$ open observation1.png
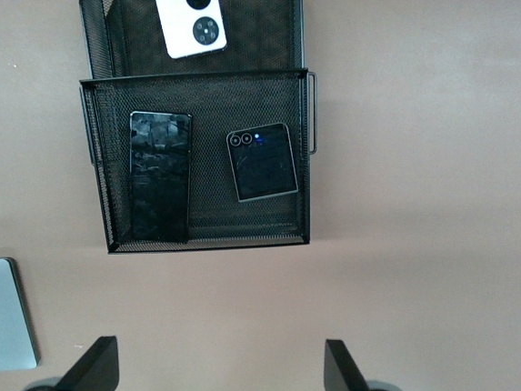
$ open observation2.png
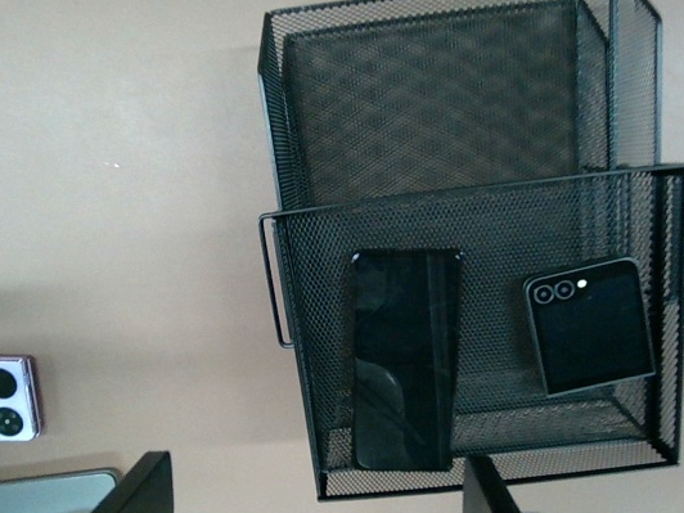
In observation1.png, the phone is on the left.
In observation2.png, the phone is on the right.
